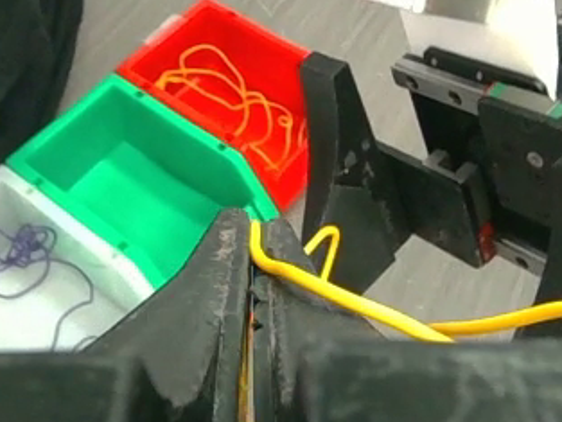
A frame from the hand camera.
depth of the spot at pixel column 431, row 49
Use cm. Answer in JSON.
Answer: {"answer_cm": 26.0}
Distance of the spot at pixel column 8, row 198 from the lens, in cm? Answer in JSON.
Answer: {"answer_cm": 59.5}
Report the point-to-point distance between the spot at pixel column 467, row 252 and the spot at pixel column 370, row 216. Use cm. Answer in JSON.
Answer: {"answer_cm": 4.1}
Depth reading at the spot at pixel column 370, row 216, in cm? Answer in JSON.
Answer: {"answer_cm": 31.9}
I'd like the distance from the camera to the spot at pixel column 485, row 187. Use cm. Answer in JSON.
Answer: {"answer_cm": 29.5}
